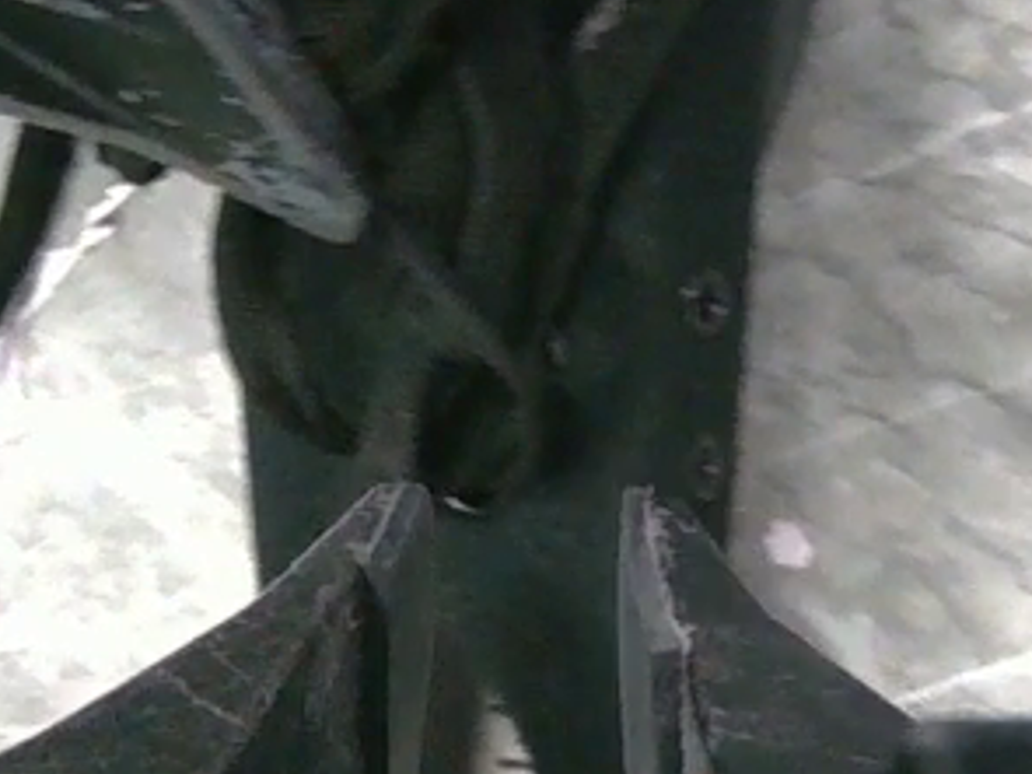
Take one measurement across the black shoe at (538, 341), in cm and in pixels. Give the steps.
Real span ≈ 6.5 cm
Edge pixels: (230, 335), (741, 346)
Span in the image = √((741 - 230)² + (346 - 335)²) = 511 px
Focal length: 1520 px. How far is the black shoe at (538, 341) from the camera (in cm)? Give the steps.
Depth = focal length × real span / span in the image = 1520 × 6.5 / 511 = 19.3 cm
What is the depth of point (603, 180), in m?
0.177
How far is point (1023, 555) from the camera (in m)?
0.215
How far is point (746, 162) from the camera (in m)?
0.183
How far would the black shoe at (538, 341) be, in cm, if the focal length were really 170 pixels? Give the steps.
Depth = focal length × real span / span in the image = 170 × 6.5 / 511 = 2.2 cm
